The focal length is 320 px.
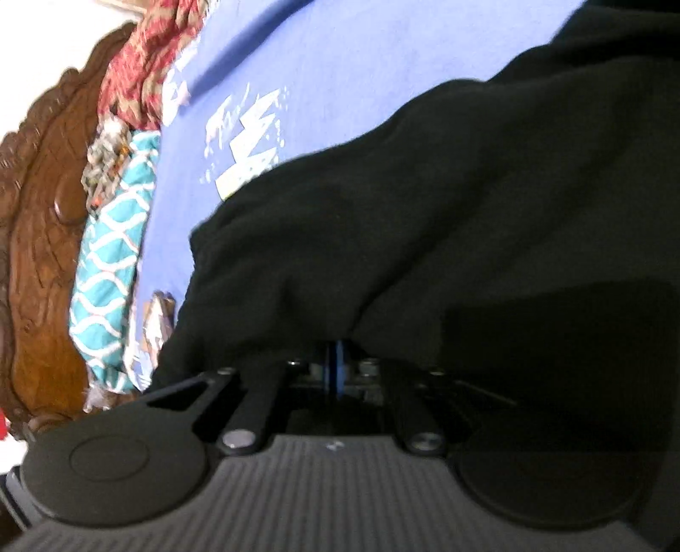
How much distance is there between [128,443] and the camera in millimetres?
52

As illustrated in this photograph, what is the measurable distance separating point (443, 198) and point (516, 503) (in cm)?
11.2

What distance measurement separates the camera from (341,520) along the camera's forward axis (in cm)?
4.1

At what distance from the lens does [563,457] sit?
0.046 meters

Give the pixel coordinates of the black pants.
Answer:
(446, 212)

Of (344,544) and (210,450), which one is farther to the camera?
(210,450)

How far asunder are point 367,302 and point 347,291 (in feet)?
0.034

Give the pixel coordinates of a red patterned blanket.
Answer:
(140, 72)

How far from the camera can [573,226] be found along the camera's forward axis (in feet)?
0.320

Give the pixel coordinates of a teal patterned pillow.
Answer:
[111, 263]

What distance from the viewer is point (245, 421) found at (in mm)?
67

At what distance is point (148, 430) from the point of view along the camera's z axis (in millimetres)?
58

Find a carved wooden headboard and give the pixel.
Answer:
(43,221)

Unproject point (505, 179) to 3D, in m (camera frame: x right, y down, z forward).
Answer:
(0.068, -0.043, 0.112)

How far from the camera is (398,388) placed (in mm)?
85

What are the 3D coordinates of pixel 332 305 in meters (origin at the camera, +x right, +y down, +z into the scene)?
(-0.003, 0.009, 0.150)

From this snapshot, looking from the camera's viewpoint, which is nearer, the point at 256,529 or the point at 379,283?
the point at 256,529

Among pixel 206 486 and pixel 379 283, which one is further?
pixel 379 283

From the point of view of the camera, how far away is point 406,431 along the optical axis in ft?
0.207
